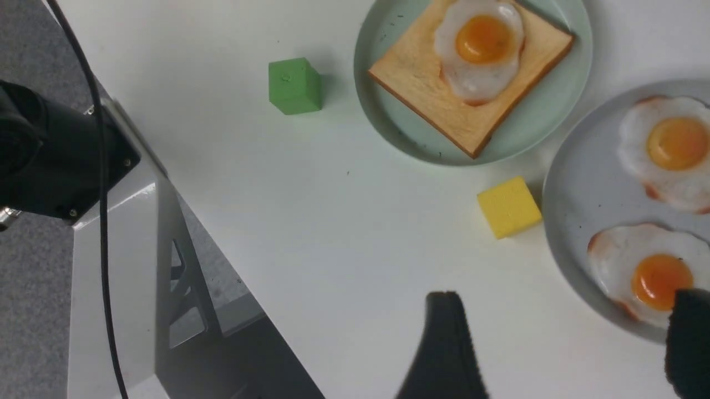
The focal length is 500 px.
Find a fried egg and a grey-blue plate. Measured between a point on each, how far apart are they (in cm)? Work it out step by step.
Fried egg: at (483, 45), depth ≈ 38.9 cm
Grey-blue plate: at (577, 189), depth ≈ 37.9 cm
Offset in the image plane ≈ 13.1 cm
Depth offset = 38.9 − 37.9 = 1.0 cm
Distance = √(offset in the image plane² + depth offset²) = √(13.1² + 1.0²) = 13.1 cm
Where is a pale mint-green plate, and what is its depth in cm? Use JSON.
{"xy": [388, 127], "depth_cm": 42.5}
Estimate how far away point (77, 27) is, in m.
0.549
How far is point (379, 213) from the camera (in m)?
0.422
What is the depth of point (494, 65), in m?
0.392
